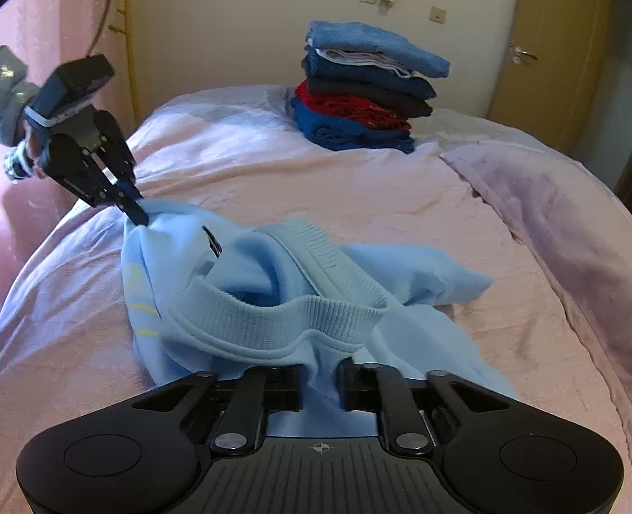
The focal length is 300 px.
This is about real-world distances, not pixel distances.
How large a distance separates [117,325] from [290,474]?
267 mm

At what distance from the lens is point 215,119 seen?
0.601 meters

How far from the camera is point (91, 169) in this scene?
0.247m

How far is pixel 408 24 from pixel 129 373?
171.1cm

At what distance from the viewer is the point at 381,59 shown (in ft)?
1.528

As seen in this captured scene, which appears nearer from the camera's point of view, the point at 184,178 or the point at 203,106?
the point at 184,178

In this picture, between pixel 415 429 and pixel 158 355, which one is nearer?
pixel 415 429

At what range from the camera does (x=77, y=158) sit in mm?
228

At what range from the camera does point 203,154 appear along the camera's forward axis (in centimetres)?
50.2

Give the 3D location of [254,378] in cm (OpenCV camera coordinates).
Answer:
(-1.8, 3.6, 8.5)

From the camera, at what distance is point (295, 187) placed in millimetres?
471

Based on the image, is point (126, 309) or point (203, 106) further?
point (203, 106)

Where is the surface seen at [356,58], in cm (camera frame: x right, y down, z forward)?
(7.2, -35.7, 46.8)

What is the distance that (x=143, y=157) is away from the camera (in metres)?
0.470

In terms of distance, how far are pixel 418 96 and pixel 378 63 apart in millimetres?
107

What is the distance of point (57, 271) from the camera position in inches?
10.66

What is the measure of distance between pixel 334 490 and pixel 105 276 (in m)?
0.333

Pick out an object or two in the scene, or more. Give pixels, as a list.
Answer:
- bed (363, 186)
- door (545, 62)
- purple blanket (570, 223)
- light blue sweatshirt (281, 290)
